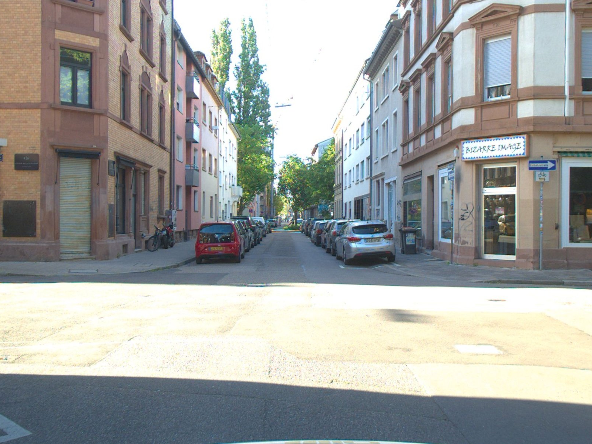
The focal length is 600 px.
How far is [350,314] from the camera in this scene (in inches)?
374

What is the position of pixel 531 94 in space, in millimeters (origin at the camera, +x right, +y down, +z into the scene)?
(7049, -3645, 17804)

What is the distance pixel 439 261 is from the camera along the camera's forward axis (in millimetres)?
20768

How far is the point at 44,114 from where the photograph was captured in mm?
19016

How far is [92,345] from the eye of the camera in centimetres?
747

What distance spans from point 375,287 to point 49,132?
1190 cm

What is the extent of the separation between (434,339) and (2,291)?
31.5ft

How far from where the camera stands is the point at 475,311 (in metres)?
9.97

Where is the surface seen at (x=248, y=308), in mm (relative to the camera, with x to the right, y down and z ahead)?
(-794, 1392, 10071)

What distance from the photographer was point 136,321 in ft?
29.6

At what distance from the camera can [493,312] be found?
32.3ft

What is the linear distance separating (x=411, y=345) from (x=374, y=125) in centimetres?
3332

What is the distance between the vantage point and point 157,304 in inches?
423

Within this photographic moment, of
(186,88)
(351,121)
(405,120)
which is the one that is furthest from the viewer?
(351,121)

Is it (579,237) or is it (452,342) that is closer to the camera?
(452,342)

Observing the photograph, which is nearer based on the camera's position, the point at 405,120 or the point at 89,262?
the point at 89,262

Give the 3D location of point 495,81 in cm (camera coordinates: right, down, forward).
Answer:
(634, -424, 1888)

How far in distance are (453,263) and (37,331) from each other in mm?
14254

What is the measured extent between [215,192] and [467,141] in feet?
113

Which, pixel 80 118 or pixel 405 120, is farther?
pixel 405 120

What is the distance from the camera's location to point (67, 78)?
1968 cm

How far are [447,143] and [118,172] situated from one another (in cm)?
1252

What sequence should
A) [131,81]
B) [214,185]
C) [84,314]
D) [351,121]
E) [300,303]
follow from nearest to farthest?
[84,314], [300,303], [131,81], [214,185], [351,121]
